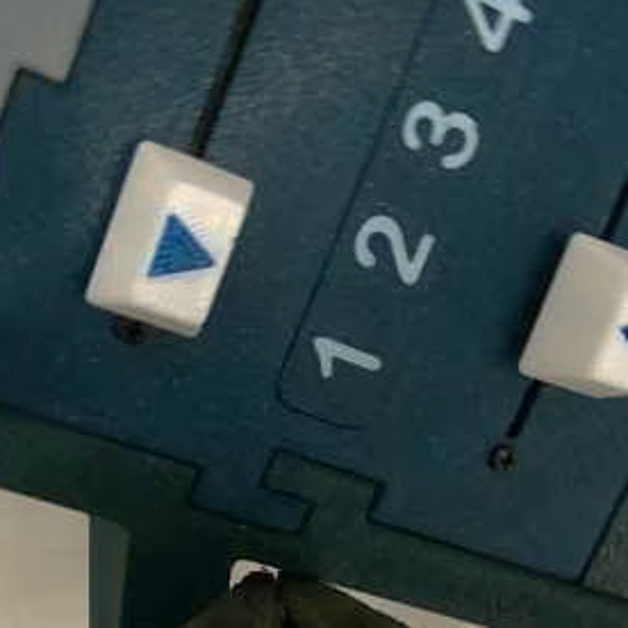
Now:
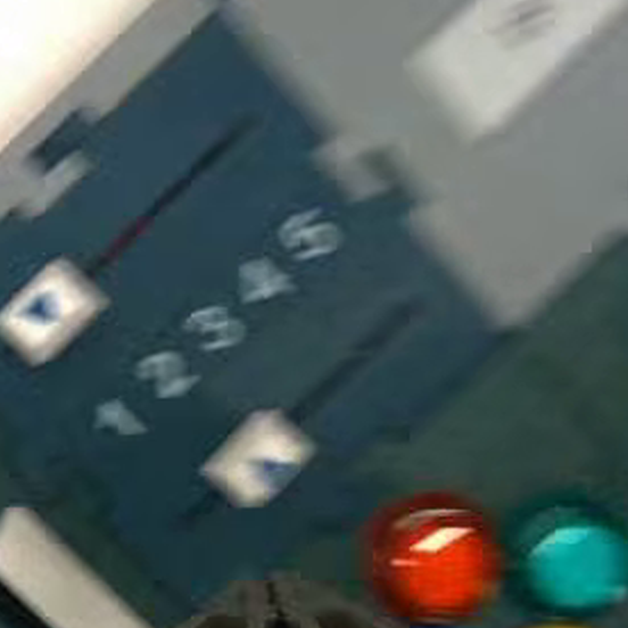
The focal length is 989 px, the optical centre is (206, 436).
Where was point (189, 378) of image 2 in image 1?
moved
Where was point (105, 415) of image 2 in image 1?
moved
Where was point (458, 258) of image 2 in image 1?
out of view
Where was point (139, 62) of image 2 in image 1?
out of view
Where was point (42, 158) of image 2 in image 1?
moved
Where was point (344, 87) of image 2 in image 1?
out of view
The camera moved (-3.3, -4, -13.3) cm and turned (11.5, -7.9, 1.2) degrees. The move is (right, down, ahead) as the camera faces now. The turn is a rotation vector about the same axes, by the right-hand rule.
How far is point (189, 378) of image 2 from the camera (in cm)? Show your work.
In image 1: it moved, so can't triangulate
Depth ≈ 22.0 cm
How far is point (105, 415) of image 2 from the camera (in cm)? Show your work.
In image 1: it moved, so can't triangulate
Depth ≈ 21.9 cm
